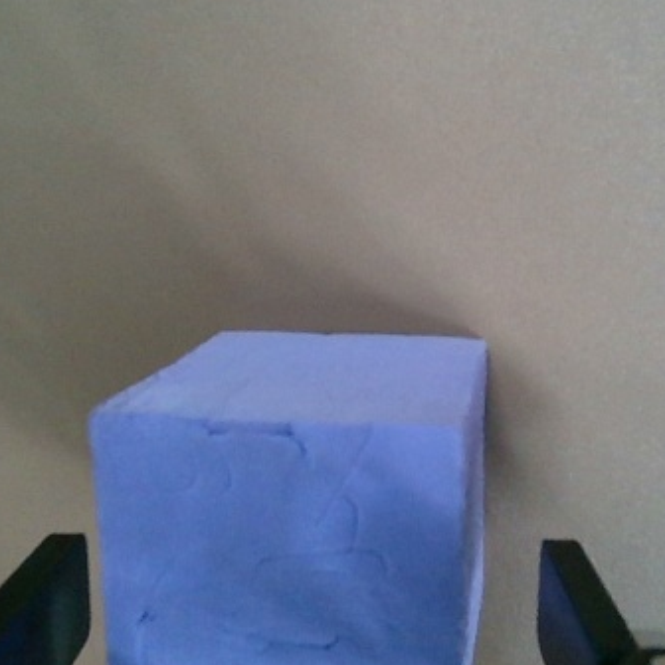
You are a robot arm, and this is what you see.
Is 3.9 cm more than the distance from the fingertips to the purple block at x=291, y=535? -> no
